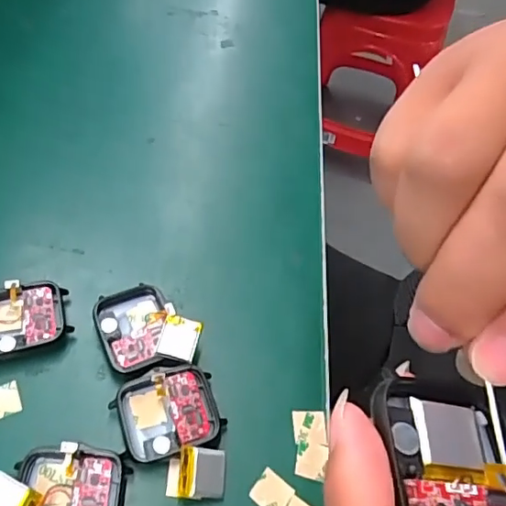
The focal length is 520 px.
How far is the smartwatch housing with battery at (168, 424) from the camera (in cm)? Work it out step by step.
Endpoints: (181, 365), (181, 498)
Physical size ≈ 6.0 cm
Size in the image = 498 − 365 = 133 px
Depth = focal length × physical size ÷ size in the image = 520 × 6.0 ÷ 133 = 23.5 cm
